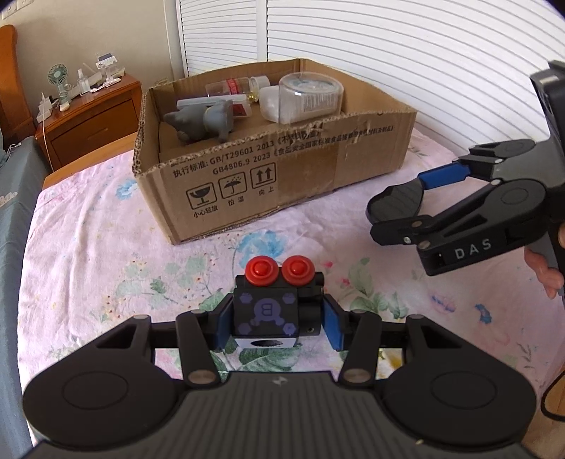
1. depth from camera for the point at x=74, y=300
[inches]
6.7 in
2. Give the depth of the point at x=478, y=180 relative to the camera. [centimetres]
26.3 cm
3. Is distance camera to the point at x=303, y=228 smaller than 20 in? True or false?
True
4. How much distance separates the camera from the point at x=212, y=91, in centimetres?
31.3 cm
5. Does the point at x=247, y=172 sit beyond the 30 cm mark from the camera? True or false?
False
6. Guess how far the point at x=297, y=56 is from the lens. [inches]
22.9 in
